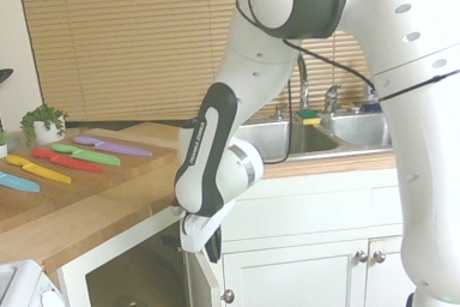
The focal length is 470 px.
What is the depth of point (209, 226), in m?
0.997
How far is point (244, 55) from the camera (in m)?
0.686
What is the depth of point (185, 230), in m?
0.942
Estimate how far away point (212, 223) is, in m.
1.010
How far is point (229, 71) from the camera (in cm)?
71.3
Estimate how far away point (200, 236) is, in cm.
97.2
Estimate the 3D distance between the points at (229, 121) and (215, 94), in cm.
4.7
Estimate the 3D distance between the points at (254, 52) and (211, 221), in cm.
42.7
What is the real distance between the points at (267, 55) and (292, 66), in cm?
5.7
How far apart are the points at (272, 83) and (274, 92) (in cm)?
2.5
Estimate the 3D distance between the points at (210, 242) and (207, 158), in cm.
32.2
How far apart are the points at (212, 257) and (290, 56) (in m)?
0.538
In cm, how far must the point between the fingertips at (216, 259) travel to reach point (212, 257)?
1.9
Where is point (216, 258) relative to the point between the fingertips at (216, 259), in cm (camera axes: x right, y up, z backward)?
-0.1, 0.6, 1.9
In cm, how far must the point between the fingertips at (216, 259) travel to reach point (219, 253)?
2.1
